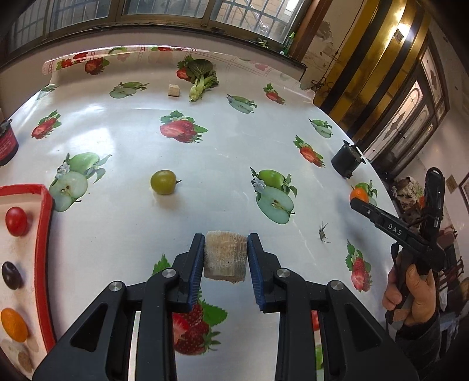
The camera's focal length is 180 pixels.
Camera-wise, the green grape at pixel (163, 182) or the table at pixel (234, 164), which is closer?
the green grape
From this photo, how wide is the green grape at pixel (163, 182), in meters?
approx. 0.028 meters
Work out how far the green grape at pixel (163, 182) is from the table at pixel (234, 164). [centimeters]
approx. 11.1 centimeters
